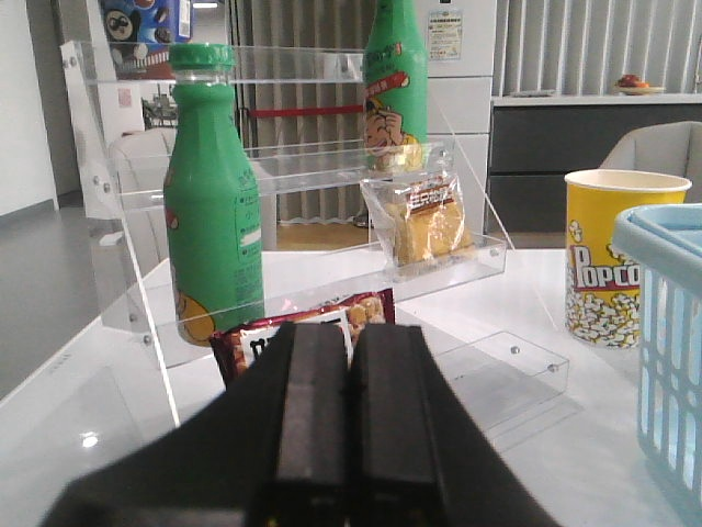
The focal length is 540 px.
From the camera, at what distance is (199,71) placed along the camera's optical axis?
0.34m

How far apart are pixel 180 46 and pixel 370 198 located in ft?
0.73

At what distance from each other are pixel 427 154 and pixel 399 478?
0.49 metres

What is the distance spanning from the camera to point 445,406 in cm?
8.6

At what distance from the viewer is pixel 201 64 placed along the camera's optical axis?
1.116 ft

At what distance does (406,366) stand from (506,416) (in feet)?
1.36

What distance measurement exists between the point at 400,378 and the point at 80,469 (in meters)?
0.41

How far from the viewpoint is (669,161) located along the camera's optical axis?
61.61 inches

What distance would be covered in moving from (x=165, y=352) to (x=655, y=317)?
329 mm

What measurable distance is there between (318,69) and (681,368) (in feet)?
1.34

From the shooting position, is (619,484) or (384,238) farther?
(384,238)

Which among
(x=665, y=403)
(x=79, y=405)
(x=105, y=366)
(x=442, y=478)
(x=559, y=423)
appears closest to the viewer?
(x=442, y=478)

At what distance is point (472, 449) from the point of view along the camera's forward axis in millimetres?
77

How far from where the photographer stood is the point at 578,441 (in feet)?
1.43

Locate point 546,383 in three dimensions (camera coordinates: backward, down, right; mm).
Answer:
(-519, 138, 187)

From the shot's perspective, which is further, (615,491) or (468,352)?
(468,352)

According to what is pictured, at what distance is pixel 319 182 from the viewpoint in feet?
1.59

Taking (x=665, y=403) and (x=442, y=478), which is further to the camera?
(x=665, y=403)

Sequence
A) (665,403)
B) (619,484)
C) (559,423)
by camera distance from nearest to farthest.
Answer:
1. (665,403)
2. (619,484)
3. (559,423)

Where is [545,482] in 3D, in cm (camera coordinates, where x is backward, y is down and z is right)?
(-39.2, 17.6, 14.0)

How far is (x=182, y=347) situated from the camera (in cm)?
37.0

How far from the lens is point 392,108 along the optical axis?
0.53 metres

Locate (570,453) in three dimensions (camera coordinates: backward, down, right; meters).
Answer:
(-0.421, 0.167, 0.170)
